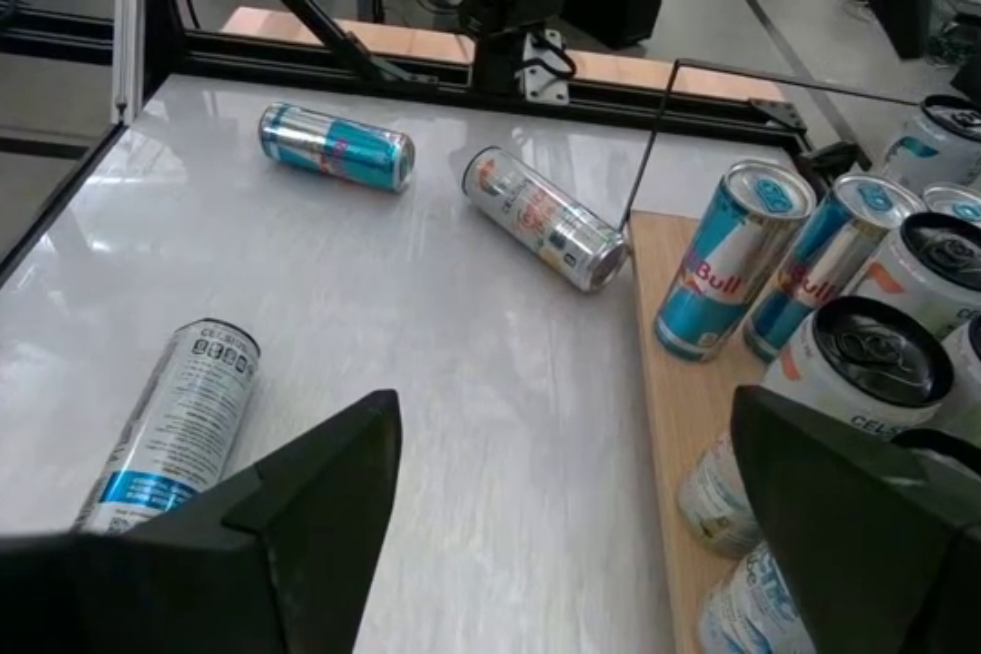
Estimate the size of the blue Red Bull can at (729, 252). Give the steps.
True span ≈ 13.6 cm
Edge pixels: (667, 347), (784, 169)
Apparent span = √((784 - 667)² + (347 - 169)²) = 213 px
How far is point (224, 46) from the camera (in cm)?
67.3
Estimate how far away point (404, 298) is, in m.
0.477
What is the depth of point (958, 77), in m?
3.355
